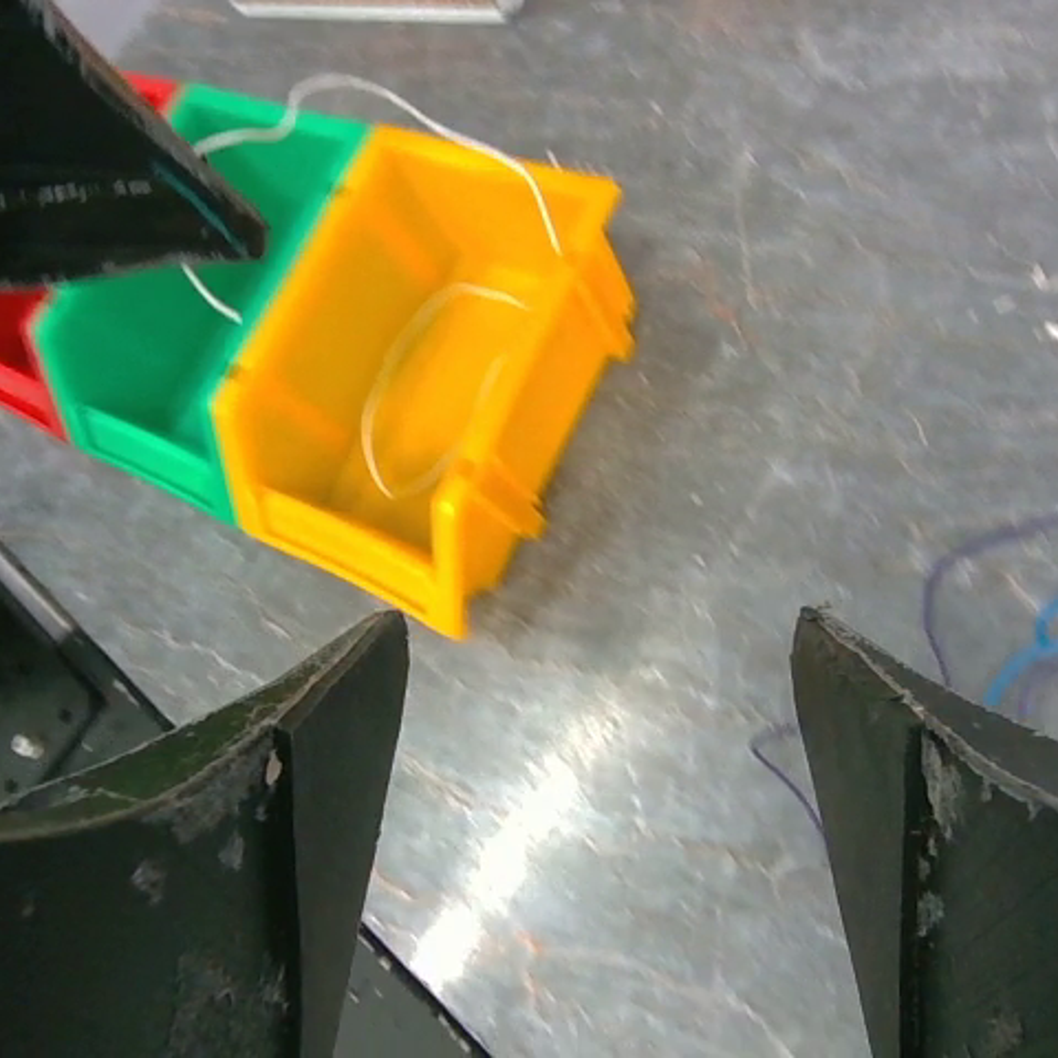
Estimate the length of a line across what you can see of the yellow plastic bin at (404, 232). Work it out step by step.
Actual size ≈ 13.0 cm
Edges: (285, 282), (571, 430)
Size in the image = √((571 - 285)² + (430 - 282)²) = 322 px
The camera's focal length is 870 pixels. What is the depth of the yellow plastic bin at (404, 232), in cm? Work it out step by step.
Distance from the camera = focal length × actual size / size in the image = 870 × 13.0 / 322 = 35.1 cm
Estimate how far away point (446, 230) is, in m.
0.41
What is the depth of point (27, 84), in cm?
19.6
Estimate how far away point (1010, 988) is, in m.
0.07
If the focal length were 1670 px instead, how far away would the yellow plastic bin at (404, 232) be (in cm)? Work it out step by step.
Distance from the camera = focal length × actual size / size in the image = 1670 × 13.0 / 322 = 67.4 cm
